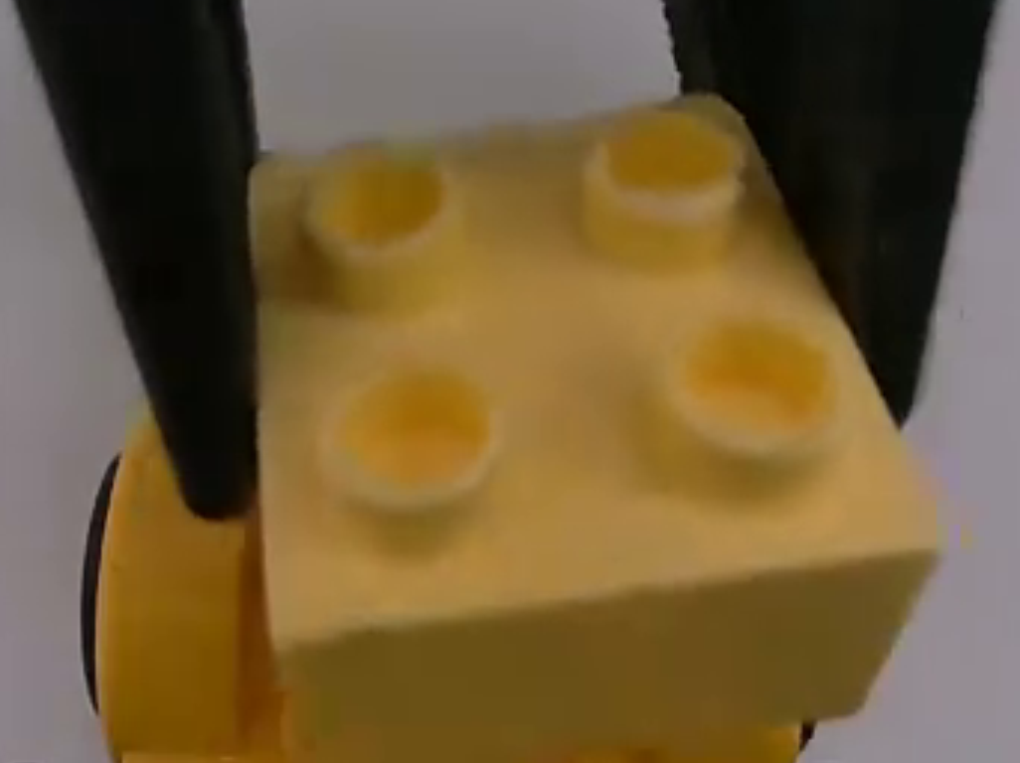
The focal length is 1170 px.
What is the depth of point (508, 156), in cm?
7.3
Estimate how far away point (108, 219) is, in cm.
5.9
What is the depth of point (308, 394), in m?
0.064
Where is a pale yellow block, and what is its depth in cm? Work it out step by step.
Pixel: (609, 597)
Opposite edges: (262, 486), (882, 401)
Size in pixels = √((882 − 262)² + (486 − 401)²) = 626 px
Physical size ≈ 3.3 cm
Distance from the camera = focal length × physical size / size in pixels = 1170 × 3.3 / 626 = 6.2 cm
